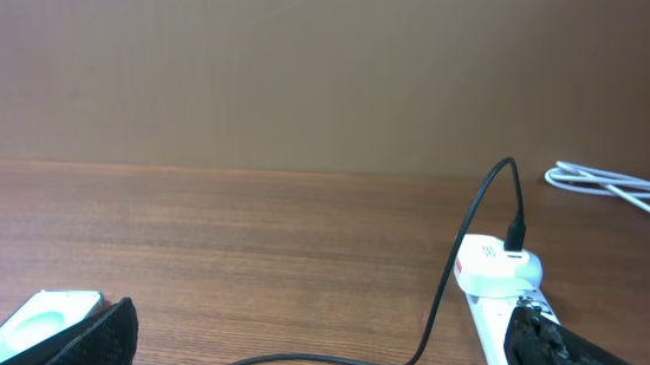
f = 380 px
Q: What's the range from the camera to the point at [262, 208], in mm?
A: I'd estimate 532mm.
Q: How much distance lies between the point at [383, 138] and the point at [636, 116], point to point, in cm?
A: Around 38.2cm, point to point.
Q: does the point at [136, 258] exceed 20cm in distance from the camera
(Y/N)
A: Y
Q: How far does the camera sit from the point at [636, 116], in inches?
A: About 22.8in.
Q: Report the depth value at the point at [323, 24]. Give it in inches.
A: The point at [323, 24] sits about 21.7in away.
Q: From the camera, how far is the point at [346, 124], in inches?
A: 24.2in or so.
